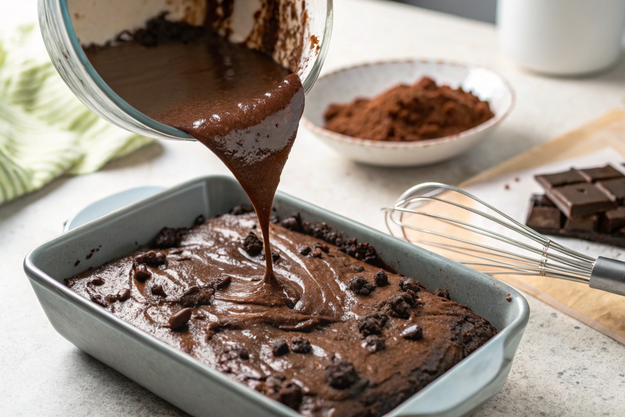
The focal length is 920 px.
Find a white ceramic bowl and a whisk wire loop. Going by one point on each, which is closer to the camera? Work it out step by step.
White ceramic bowl: pixel (389, 79), depth ≈ 75.9 cm
Whisk wire loop: pixel (482, 235), depth ≈ 58.4 cm
Depths: 58.4 < 75.9
Closer to the camera: whisk wire loop
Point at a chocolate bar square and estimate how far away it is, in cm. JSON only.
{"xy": [580, 199], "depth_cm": 58.8}
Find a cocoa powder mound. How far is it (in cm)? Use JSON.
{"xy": [409, 113], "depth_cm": 67.4}
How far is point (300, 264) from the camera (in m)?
0.52
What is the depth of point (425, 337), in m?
0.47
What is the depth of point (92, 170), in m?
0.70
